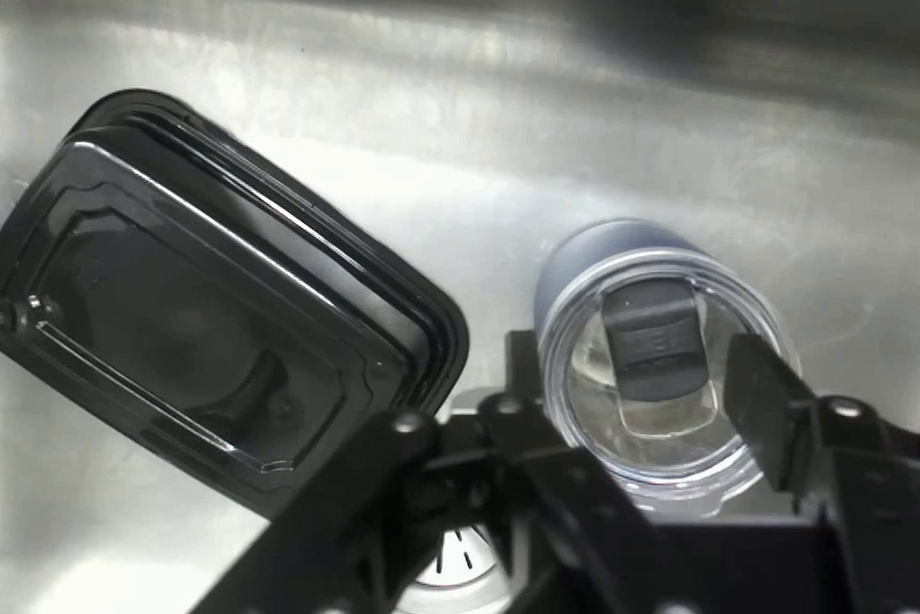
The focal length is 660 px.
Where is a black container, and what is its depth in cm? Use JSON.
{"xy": [212, 299], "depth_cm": 28.3}
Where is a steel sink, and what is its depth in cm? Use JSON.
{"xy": [915, 342], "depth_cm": 33.1}
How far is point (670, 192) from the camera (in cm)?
32.0
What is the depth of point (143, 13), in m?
0.307
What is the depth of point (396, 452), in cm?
10.9
